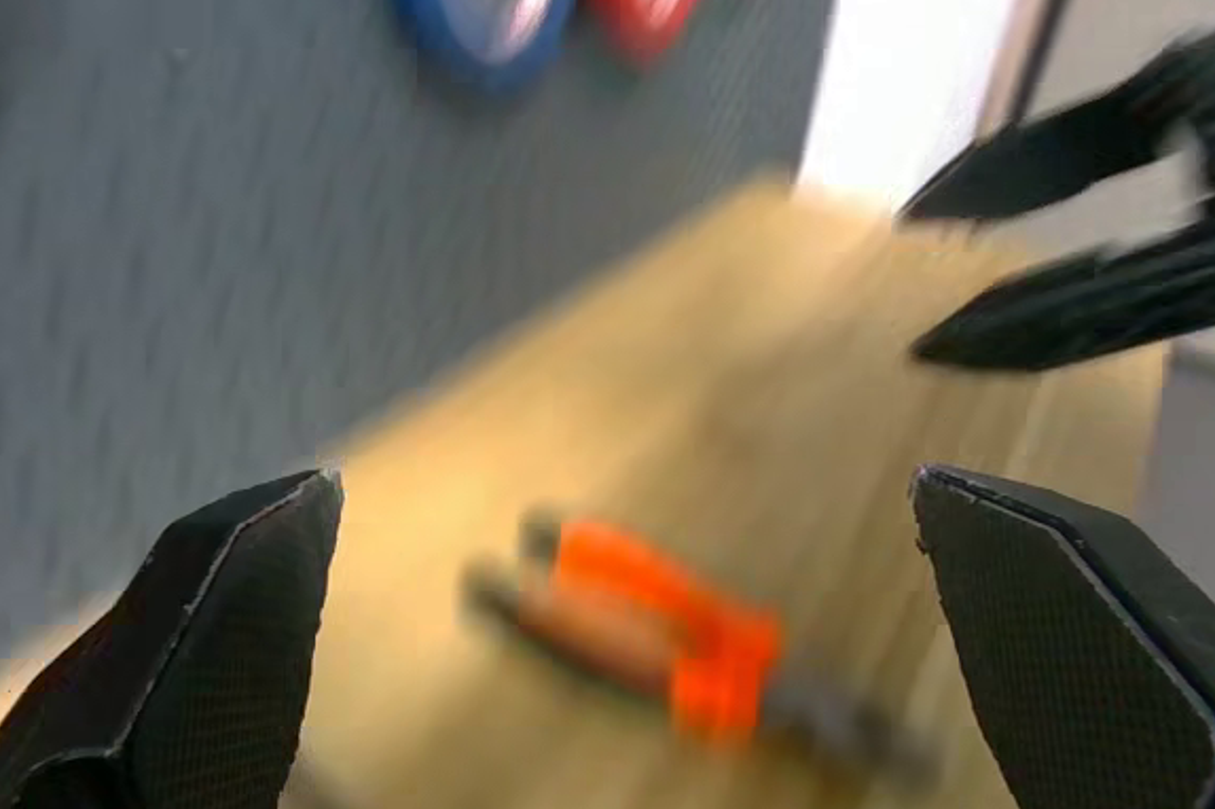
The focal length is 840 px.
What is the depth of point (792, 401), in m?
0.422
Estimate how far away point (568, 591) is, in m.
0.318
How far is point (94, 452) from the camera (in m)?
0.290
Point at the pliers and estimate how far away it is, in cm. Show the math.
Position in the image: (597, 596)
Endpoints: (519, 554), (926, 784)
Span in pixels = sqrt((926 - 519)^2 + (784 - 554)^2) = 467 px
True span ≈ 16.1 cm
Depth = focal length * true span / span in pixels = 840 * 16.1 / 467 = 29.0 cm
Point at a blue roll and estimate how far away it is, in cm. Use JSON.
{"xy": [494, 34], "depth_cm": 35.3}
